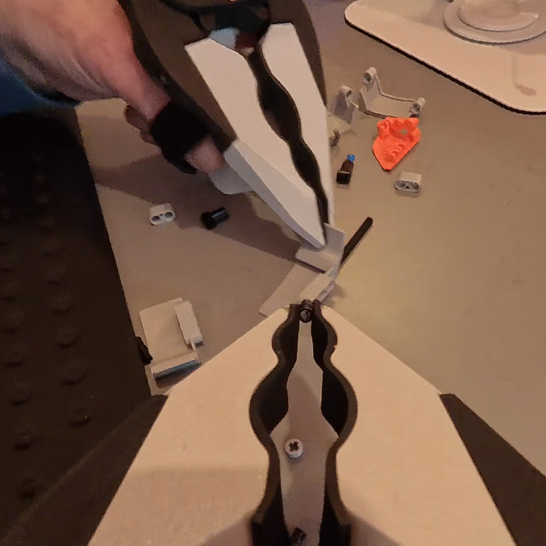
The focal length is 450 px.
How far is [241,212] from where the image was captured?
0.292 m

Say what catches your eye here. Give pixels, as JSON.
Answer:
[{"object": "small black pin", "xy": [306, 313]}]

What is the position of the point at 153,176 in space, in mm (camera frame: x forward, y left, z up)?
(327, 79, 61)

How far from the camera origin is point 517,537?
59 mm

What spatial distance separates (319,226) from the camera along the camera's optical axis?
0.233 m

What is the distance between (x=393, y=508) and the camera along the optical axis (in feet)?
0.211

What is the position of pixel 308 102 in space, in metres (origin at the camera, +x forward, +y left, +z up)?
(0.237, -0.018, 0.080)

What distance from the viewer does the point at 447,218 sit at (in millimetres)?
265

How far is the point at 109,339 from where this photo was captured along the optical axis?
0.714 ft

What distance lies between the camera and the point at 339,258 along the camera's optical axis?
24.1 centimetres

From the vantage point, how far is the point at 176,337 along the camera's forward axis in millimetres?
233
